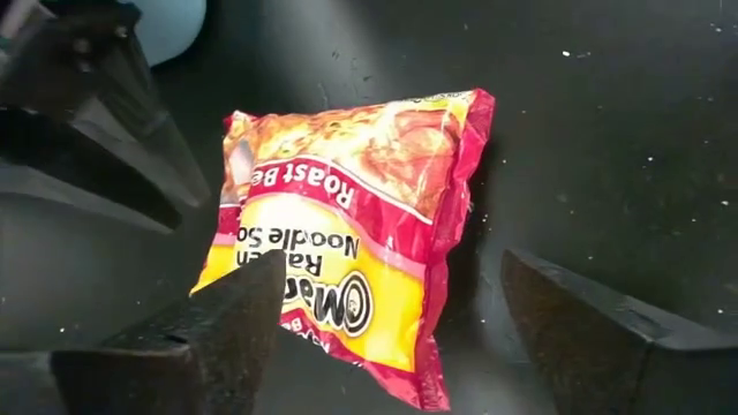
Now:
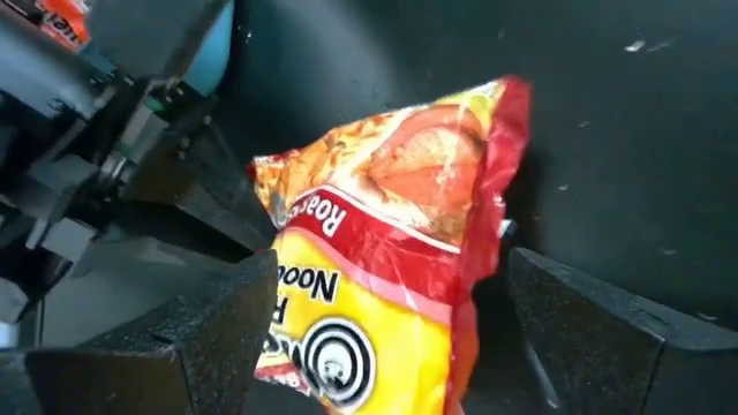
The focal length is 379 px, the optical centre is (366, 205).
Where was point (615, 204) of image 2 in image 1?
[541, 176]
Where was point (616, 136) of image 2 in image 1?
[547, 124]
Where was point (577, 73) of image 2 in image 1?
[523, 69]
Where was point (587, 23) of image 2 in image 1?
[534, 29]
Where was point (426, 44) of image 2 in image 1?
[402, 28]
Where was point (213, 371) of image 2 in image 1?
on the gripper
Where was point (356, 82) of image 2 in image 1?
[337, 55]
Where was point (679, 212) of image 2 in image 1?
[584, 184]
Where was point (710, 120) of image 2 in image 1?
[611, 117]
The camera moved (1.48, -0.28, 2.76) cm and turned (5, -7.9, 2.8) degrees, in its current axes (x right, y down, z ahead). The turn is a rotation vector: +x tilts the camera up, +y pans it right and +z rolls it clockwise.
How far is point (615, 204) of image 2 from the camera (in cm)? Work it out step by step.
In image 1: (541, 176)
Lens distortion: small
Corrected for the turn = (541, 176) rotated by (-5, 7.9, -2.8) degrees = (607, 198)
Parallax in x = 607 - 615 = -8 px, too small to triangulate
Depth by eye ≈ 11.9 cm
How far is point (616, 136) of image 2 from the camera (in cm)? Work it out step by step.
In image 1: (547, 124)
Lens distortion: small
Corrected for the turn = (547, 124) rotated by (-5, 7.9, -2.8) degrees = (609, 142)
Parallax in x = 609 - 616 = -7 px, too small to triangulate
Depth by eye ≈ 12.4 cm
